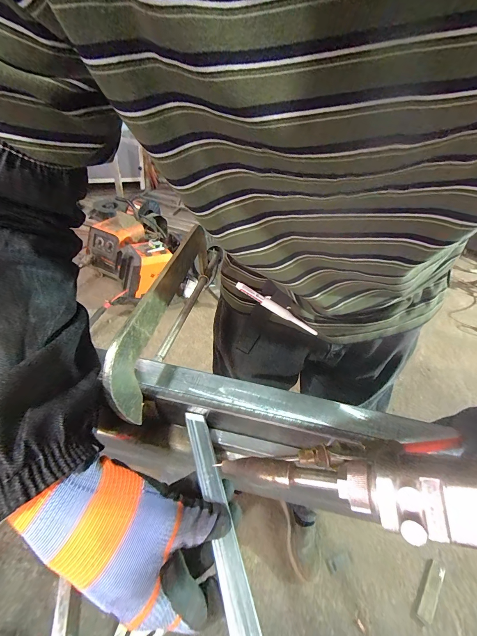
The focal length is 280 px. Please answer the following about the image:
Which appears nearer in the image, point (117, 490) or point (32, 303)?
point (117, 490)

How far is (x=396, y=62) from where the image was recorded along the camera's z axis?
0.509 feet

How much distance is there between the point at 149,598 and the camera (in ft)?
0.533

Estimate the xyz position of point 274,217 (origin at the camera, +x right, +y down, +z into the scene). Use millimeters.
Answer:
(34, -95, 265)

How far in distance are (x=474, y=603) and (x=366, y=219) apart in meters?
1.267

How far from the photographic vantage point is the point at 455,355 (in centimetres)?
163.4

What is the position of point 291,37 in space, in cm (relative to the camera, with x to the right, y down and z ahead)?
(2.9, -15.5, 15.5)

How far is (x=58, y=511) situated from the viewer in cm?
15.6

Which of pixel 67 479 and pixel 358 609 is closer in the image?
pixel 67 479

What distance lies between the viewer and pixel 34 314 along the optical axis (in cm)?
21.1

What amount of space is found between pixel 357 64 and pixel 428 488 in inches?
9.13

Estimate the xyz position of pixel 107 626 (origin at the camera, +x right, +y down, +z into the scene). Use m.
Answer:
(-0.324, 0.763, 0.691)

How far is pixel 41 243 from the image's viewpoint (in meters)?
0.234

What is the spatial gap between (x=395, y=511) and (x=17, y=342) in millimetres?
254

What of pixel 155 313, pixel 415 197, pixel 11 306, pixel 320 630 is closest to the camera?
pixel 11 306

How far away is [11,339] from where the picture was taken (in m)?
0.193

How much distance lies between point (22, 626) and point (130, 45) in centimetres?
114.4

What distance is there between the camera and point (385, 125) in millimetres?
175

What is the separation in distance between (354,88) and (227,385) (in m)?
0.276

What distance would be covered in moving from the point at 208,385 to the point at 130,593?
18.0 centimetres

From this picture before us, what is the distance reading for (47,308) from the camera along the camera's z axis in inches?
8.71

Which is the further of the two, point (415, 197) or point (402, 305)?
point (402, 305)

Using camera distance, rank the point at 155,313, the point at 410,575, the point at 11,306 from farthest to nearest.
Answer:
1. the point at 410,575
2. the point at 155,313
3. the point at 11,306
